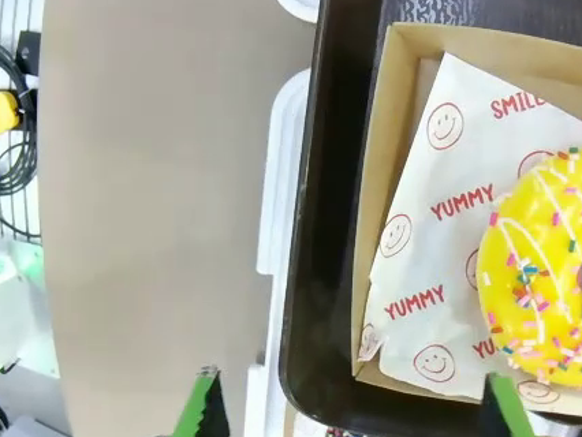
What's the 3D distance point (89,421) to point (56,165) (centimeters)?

33.0

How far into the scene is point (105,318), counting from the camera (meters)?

0.514

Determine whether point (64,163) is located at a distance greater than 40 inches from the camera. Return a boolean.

False

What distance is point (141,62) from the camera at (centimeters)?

42.6

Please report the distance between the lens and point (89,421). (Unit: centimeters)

57.0

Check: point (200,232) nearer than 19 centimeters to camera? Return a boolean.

False

